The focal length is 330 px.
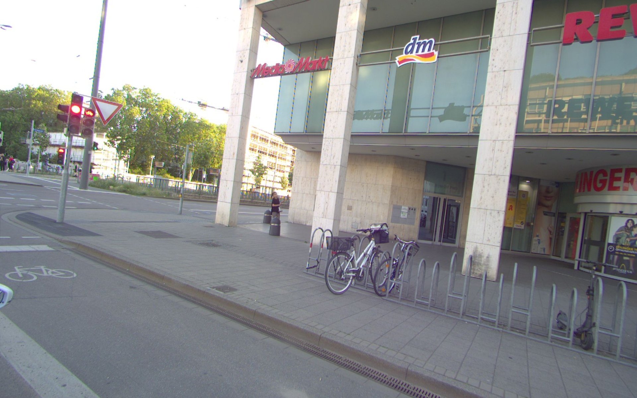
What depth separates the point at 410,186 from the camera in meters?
16.9

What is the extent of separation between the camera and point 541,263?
1507cm

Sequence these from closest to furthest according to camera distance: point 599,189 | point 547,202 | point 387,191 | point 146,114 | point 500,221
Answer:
point 500,221 < point 599,189 < point 387,191 < point 547,202 < point 146,114

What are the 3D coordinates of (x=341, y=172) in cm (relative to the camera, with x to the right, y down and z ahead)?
(74, -118, 1141)

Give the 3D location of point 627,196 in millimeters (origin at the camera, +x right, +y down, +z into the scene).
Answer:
(11129, -409, 11843)

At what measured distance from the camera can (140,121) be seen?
72.0 meters

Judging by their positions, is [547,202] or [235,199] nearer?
[235,199]

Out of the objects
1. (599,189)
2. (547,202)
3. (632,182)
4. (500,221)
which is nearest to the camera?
(500,221)

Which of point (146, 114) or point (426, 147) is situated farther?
point (146, 114)

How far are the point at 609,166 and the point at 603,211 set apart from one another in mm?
1690

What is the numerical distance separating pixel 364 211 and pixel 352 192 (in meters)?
1.24

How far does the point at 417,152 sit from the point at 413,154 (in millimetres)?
575

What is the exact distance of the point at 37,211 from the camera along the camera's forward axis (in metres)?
11.6

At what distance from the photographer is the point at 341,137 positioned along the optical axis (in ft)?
37.2

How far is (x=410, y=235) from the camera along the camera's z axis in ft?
55.8

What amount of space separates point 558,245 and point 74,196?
2685cm

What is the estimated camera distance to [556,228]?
60.1ft

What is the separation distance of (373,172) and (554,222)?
35.1 ft

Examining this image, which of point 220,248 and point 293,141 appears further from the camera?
point 293,141

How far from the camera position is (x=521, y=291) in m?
7.94

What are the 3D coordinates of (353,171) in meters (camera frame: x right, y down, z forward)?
(1.81, -1.91, 17.79)

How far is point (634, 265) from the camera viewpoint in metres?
11.8

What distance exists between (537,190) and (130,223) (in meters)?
21.7
